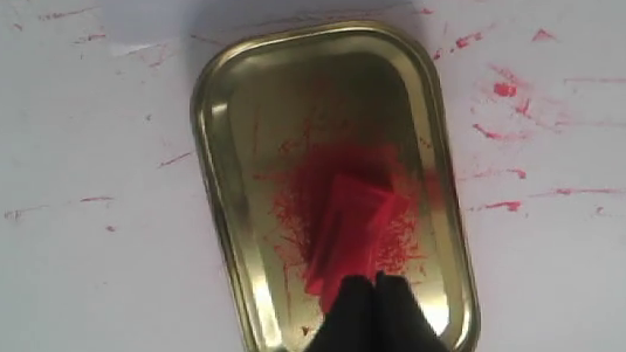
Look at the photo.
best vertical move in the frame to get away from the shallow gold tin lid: down
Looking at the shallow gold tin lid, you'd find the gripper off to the right in this shot.
